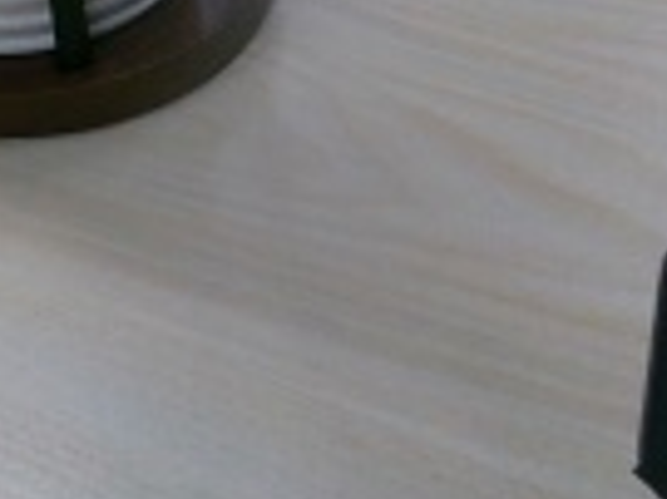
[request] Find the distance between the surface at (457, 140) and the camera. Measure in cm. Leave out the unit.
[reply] 21
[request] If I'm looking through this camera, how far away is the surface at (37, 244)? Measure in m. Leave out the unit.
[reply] 0.19
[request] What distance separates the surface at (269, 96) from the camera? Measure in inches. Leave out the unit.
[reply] 9
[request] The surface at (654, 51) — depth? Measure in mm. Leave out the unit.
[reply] 233
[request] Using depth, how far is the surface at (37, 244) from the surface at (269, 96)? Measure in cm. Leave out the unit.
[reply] 6
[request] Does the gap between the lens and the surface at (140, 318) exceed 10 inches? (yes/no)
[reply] No
